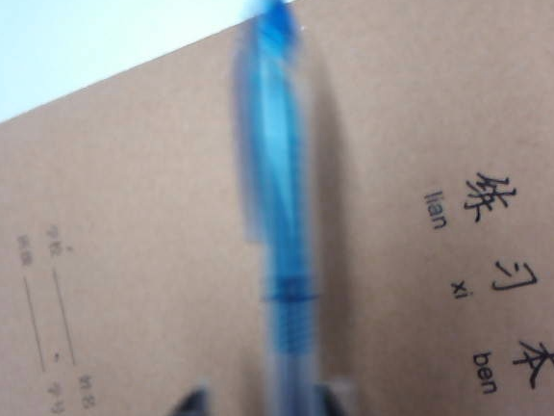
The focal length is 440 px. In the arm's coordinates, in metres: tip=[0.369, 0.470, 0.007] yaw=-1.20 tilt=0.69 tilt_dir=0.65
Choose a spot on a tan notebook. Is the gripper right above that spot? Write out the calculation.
Tan notebook: at (125, 234)
Spot straight below the gripper: (288, 364)
Offset right in the picture ~ -0.056 m
Offset up in the picture ~ 0.038 m
Picture right, in the arm's axes = (cos(yaw), sin(yaw)) = (cos(-1.20), sin(-1.20)) = (0.362, -0.932)
Picture up, in the arm's axes = (-sin(yaw), cos(yaw)) = (0.932, 0.362)
Move = offset right * picture right + offset up * picture up = -0.056 * (0.362, -0.932) + 0.038 * (0.932, 0.362) = (0.015, 0.066) m
Goal = tip + move = (0.369, 0.470) + (0.015, 0.066) = (0.384, 0.536) m
Length of the move = sqrt(0.015**2 + 0.066**2) = 0.068 m
Lined up (within 0.02 m)? 0.068 >= 0.02, so no
